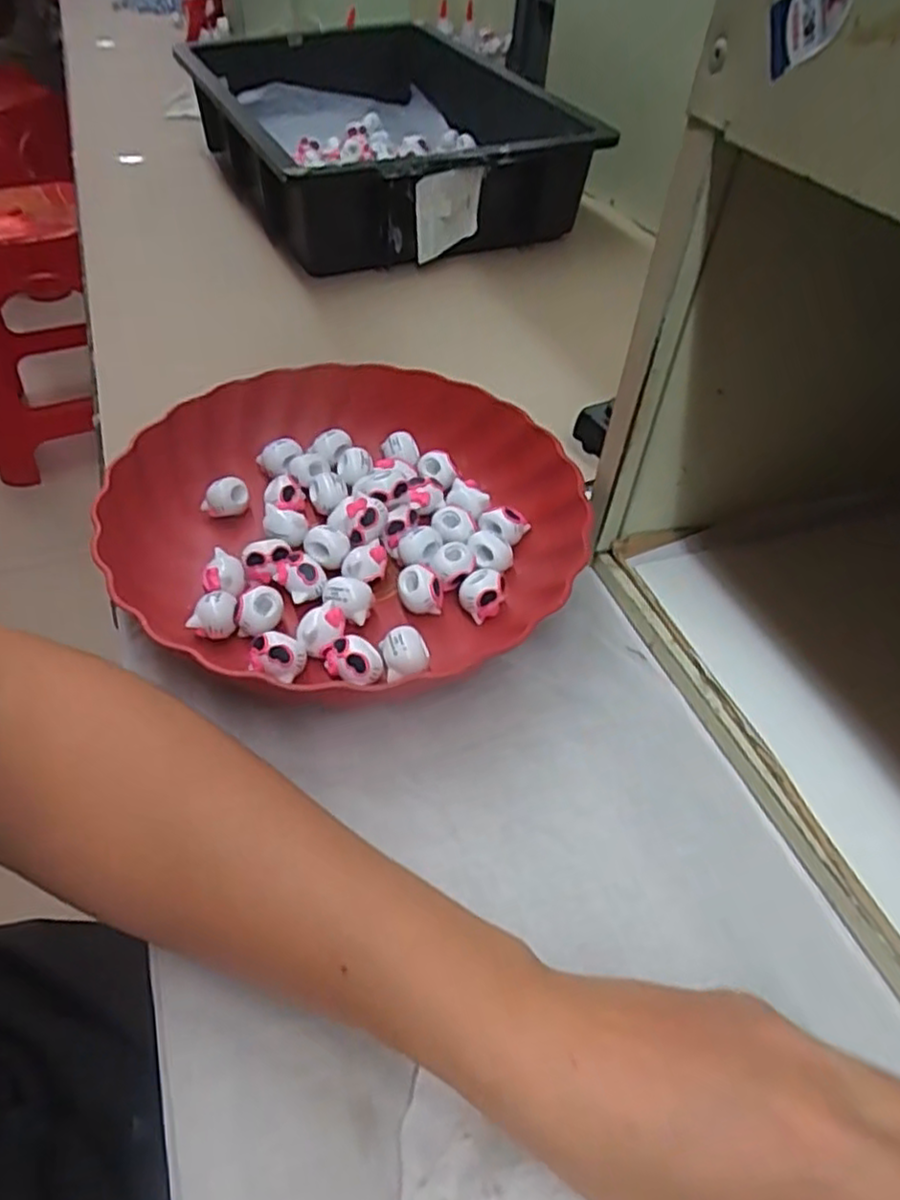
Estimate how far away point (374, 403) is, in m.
0.361
